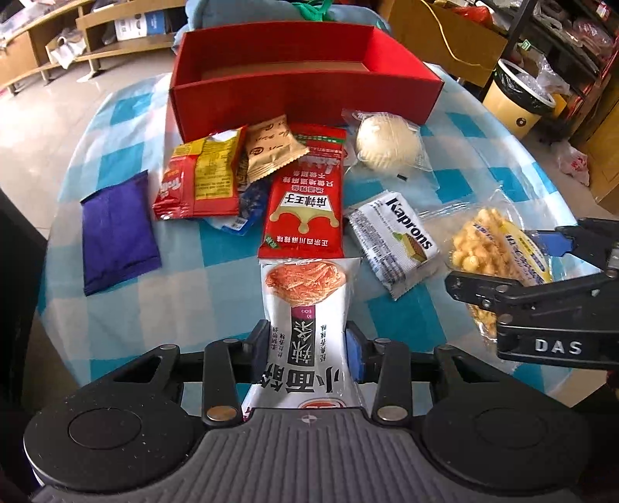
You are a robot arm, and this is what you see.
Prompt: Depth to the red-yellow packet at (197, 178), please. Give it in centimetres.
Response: The depth is 20.9 centimeters.

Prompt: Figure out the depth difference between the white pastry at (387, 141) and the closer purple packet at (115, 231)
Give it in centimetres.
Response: Depth difference is 3.1 centimeters.

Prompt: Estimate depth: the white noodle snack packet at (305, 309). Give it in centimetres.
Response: About 14.6 centimeters from the camera.

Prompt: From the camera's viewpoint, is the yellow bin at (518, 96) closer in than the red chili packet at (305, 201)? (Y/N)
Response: N

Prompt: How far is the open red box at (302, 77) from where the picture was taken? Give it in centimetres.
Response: Roughly 22.3 centimeters from the viewpoint.

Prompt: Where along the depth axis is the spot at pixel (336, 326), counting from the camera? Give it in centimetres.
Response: Roughly 14.2 centimeters.

